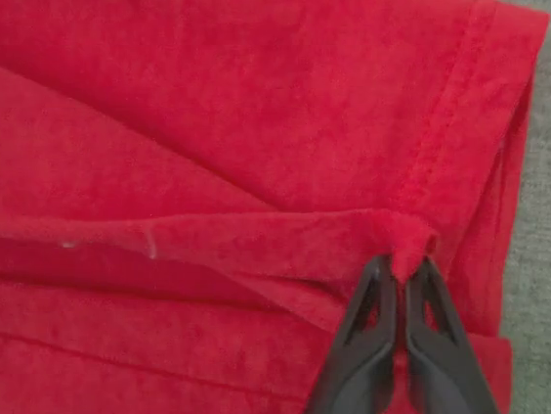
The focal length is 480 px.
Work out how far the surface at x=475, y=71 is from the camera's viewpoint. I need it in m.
0.100 m
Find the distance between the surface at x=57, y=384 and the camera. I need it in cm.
11.5 cm
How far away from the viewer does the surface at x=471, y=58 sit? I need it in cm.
10.0 cm
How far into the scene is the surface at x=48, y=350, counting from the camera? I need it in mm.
117 mm
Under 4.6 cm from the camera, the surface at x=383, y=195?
no
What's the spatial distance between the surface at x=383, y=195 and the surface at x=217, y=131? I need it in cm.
4.1 cm
